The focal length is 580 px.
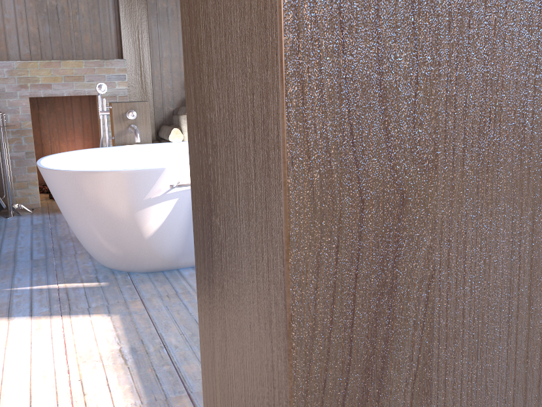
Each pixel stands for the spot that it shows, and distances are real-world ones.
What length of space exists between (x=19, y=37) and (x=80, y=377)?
12.8 feet

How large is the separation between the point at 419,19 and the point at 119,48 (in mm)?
5497

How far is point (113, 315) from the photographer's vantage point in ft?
9.23

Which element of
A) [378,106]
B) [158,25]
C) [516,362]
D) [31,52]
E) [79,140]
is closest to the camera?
[378,106]

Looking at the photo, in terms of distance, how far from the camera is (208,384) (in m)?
0.61

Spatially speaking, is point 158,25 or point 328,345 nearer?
point 328,345

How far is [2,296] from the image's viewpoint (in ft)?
10.2

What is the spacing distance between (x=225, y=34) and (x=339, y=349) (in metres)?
0.24

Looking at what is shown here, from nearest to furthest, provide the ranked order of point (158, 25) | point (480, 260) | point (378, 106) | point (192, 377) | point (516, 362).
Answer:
point (378, 106)
point (480, 260)
point (516, 362)
point (192, 377)
point (158, 25)

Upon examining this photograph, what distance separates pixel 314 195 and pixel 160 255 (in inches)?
119

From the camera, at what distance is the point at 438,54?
0.37 m

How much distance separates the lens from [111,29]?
541 centimetres

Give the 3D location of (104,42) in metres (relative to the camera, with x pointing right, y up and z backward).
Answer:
(-1.56, 1.51, -5.41)

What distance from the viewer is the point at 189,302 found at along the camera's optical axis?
2.95m

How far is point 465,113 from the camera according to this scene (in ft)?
1.28

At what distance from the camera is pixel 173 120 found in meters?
5.73

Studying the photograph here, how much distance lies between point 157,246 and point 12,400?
4.24ft

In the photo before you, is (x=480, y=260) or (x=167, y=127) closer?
(x=480, y=260)

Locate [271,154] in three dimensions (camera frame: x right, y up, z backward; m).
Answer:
(0.00, 0.03, -0.36)

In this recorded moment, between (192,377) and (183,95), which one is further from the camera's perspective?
(183,95)

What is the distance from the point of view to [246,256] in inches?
17.2

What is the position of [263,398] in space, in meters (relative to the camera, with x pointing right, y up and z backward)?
(-0.01, -0.15, -0.43)

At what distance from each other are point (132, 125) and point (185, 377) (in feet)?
7.85
